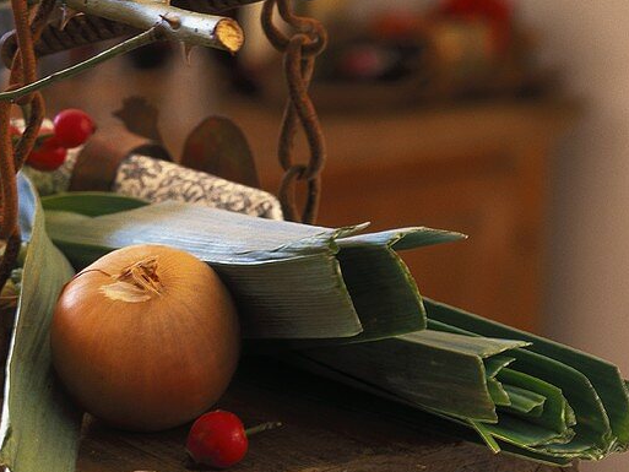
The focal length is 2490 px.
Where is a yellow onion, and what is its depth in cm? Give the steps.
Pixel: (145, 338)
Edges: (53, 361), (237, 316)
Size in pixels = √((237 − 53)² + (361 − 316)²) = 189 px
Real size ≈ 6.9 cm
Depth = focal length × real size ÷ size in pixels = 2490 × 6.9 ÷ 189 = 90.9 cm
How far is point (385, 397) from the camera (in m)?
0.94
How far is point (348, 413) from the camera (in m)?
0.94
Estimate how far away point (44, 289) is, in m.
0.93
